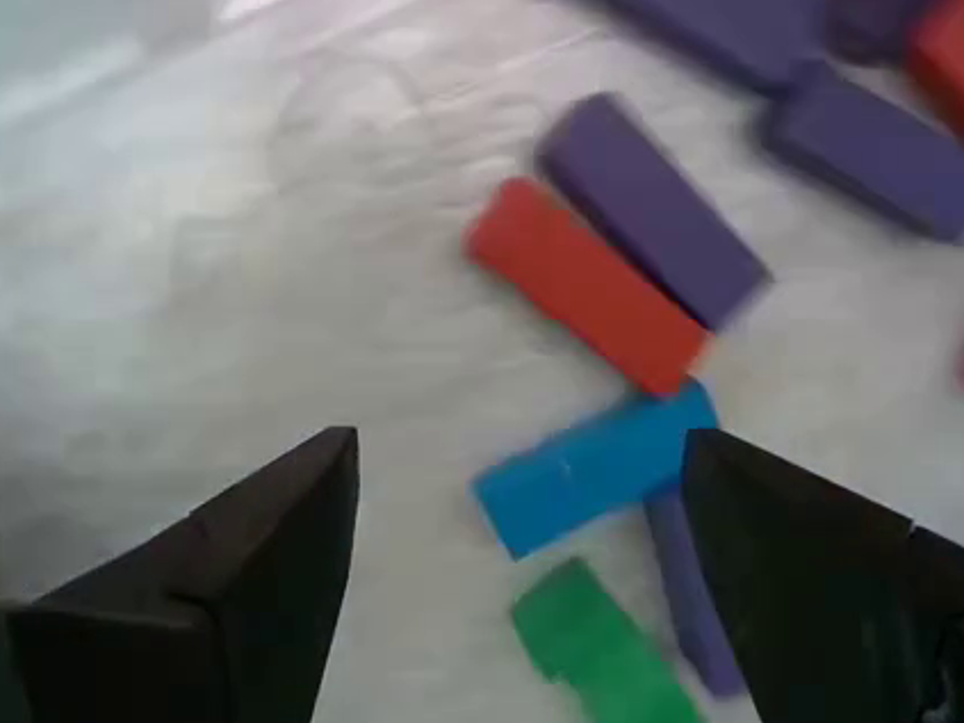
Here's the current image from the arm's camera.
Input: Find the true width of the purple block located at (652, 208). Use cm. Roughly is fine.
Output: 3 centimeters or so.
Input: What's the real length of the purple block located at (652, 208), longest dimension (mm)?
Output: It's about 75 millimeters long.
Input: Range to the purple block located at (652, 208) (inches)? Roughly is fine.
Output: Close to 8 inches.
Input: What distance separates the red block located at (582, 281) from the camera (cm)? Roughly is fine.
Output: About 21 centimeters.
